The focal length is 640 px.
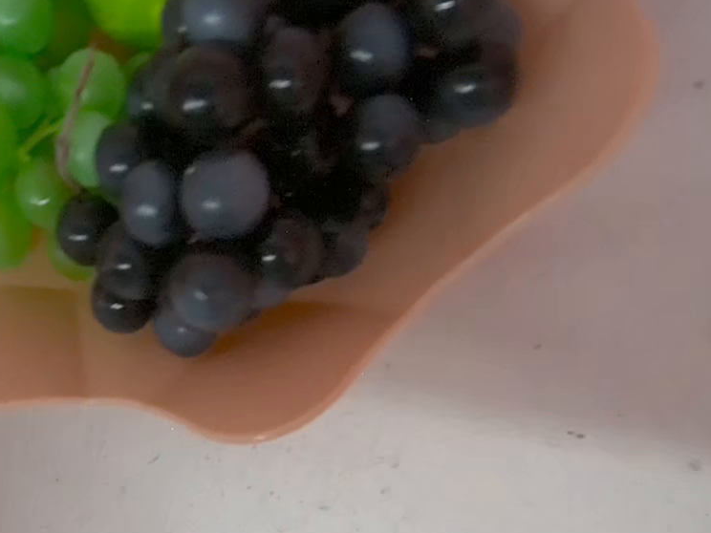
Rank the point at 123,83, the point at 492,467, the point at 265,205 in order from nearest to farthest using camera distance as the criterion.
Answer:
the point at 265,205 < the point at 123,83 < the point at 492,467

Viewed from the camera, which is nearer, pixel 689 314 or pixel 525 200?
pixel 525 200

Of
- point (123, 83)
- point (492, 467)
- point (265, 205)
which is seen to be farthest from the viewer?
point (492, 467)

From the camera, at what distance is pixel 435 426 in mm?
205

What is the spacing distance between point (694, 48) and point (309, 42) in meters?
0.132

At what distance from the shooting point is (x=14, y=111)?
166 mm

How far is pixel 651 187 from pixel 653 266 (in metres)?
0.022

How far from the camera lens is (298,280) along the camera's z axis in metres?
0.146

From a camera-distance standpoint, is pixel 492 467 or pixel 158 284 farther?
pixel 492 467

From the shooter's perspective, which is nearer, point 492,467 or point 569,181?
point 569,181

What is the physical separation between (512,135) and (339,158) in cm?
4.2

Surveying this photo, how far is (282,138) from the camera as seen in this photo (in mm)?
150

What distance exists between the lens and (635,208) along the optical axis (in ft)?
0.697

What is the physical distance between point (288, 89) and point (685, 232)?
0.130 meters

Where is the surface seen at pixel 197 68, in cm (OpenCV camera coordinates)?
(-3.3, -3.7, 13.2)

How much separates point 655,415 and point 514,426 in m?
0.037

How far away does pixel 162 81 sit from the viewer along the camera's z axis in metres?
0.140

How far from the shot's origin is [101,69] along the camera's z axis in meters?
0.173

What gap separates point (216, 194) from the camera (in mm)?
131

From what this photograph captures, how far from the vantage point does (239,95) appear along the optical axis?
0.134 meters

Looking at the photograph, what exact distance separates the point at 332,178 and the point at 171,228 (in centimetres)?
4.2

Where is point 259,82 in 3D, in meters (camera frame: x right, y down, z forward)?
(-0.022, -0.035, 0.139)

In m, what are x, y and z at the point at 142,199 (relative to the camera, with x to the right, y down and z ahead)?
(-0.048, -0.014, 0.139)
